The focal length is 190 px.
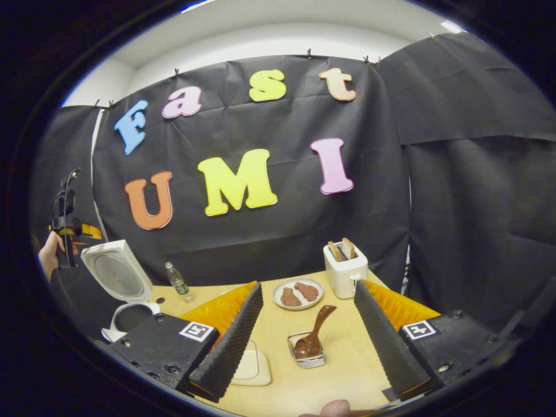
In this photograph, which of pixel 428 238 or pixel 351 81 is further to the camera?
pixel 351 81

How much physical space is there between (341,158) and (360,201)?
273mm

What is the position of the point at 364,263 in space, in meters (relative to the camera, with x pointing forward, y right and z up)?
(0.526, 0.273, -0.203)

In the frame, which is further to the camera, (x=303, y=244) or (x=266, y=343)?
(x=303, y=244)

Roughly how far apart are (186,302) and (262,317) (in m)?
0.380

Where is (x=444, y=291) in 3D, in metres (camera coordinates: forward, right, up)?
(0.568, 0.838, -0.497)

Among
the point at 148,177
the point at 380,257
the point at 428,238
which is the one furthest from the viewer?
the point at 380,257

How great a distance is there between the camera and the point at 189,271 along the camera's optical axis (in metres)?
0.890

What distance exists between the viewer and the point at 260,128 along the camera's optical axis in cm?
87.2

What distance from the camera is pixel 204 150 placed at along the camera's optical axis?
86.4cm

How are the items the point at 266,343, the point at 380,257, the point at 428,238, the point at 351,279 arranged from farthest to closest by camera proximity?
the point at 380,257
the point at 428,238
the point at 351,279
the point at 266,343

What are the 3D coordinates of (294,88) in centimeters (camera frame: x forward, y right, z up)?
(85.1, 6.1, 77.3)

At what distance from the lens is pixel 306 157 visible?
882 millimetres

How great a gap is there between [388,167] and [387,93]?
0.590 metres

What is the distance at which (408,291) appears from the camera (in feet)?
2.930

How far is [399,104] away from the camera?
74.8 centimetres

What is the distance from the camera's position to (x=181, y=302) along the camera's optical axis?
2.235 ft

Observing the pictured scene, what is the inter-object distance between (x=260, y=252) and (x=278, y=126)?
0.729 m

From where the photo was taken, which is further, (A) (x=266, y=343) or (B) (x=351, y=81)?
(B) (x=351, y=81)

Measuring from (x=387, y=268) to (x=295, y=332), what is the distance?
2.525 ft

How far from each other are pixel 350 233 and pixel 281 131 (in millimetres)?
703

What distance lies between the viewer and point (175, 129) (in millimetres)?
825

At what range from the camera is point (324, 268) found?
91.8cm
